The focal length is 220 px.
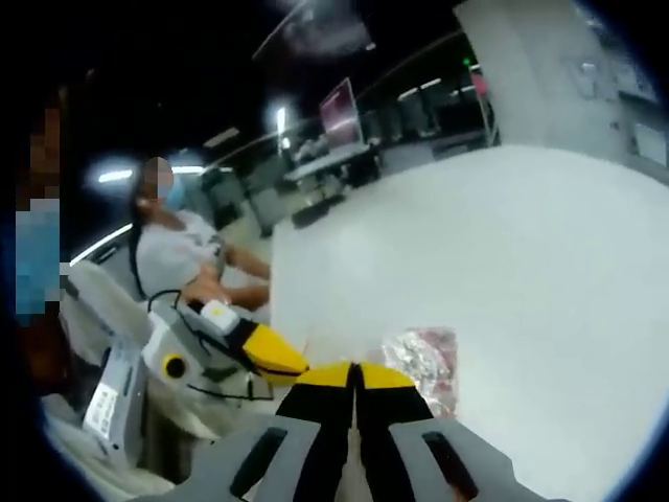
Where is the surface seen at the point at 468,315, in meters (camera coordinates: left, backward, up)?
(-0.110, -0.176, -0.050)

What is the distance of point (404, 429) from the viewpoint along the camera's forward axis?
5.4 cm

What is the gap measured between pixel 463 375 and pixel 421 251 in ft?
0.615

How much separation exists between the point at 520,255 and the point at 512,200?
19.2cm

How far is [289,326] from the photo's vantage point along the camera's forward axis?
249mm

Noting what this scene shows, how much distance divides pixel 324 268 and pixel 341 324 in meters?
0.133

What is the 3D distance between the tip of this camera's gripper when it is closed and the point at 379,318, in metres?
0.090

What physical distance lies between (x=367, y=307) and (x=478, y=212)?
0.855 feet

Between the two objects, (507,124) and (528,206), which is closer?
(528,206)

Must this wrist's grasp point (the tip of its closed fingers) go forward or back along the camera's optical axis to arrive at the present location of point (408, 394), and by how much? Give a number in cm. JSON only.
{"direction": "back", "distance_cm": 5.2}

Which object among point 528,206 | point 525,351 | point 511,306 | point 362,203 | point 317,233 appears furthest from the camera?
point 362,203

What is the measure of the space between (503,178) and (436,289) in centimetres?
44.8

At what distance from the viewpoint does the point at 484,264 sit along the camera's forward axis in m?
0.223

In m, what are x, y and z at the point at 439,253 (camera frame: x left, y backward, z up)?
(-0.119, -0.272, 0.009)

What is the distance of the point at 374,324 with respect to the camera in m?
0.210

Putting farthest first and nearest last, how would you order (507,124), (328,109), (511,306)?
(507,124), (328,109), (511,306)

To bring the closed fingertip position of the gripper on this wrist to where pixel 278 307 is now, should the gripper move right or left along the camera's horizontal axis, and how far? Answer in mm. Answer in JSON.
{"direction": "left", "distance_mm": 107}

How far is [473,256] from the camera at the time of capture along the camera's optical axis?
0.242 m

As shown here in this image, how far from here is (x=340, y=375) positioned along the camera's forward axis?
9.1cm

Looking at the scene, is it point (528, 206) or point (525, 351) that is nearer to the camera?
point (525, 351)

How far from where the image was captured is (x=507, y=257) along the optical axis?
0.214 meters

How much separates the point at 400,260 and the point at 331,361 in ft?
0.530

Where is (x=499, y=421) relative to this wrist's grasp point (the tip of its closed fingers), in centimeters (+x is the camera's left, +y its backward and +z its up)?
(-8.6, 4.0, -4.9)

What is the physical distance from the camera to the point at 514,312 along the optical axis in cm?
15.4

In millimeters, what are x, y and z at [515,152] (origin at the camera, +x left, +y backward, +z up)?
(-735, -675, 474)

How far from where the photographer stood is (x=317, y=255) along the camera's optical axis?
391mm
